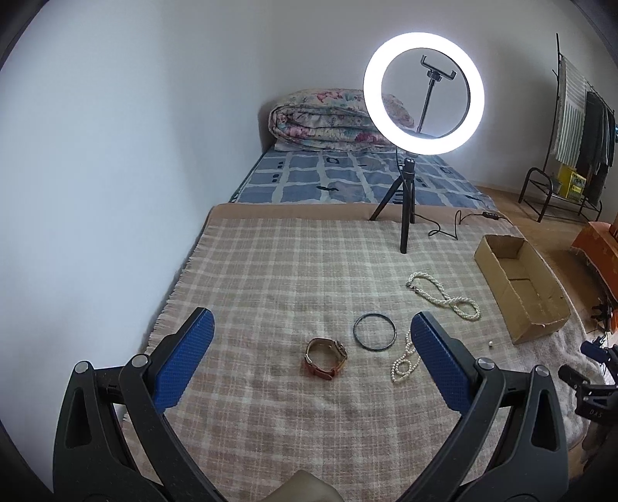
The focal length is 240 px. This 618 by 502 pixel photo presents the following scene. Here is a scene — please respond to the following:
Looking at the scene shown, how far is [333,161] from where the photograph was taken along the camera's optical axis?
101.7 cm

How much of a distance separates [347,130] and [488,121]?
1336 mm

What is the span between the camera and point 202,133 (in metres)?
0.519

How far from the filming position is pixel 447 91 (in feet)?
4.135

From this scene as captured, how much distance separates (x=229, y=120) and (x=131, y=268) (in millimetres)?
587

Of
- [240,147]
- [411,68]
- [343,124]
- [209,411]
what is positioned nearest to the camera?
[209,411]

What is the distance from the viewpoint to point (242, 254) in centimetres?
49.7

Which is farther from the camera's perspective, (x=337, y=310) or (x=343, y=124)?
(x=343, y=124)

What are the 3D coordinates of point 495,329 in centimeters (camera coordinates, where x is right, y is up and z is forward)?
(34.0, -15.7, 31.5)

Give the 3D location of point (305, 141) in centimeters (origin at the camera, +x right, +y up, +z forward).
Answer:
(-2.2, 51.4, 111.8)

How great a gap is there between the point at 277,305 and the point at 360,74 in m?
1.534

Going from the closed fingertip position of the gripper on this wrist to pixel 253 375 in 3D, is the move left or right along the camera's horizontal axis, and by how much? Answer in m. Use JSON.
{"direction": "left", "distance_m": 0.078}

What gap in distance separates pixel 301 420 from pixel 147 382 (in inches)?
10.16

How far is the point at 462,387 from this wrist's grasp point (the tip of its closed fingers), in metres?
0.091

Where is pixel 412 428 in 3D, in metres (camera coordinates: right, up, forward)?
(0.133, -0.239, 0.218)

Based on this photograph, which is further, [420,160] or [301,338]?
[420,160]

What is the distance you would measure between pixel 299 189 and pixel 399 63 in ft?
4.286

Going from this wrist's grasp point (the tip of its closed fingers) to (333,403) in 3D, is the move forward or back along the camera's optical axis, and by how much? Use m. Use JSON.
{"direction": "forward", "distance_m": 0.128}

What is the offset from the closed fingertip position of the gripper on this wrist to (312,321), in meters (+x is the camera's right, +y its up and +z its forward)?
(0.004, -0.089, 0.234)

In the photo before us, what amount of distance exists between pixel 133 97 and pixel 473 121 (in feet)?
2.068

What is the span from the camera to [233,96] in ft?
2.221

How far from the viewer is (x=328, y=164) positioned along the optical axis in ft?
3.205

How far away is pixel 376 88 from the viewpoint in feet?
1.134

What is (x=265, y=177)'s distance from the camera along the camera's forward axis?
895 mm

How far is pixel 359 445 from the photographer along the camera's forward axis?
0.209 meters

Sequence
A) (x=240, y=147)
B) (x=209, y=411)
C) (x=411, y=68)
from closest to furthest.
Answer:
(x=209, y=411)
(x=240, y=147)
(x=411, y=68)

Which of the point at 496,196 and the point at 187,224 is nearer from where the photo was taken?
the point at 187,224
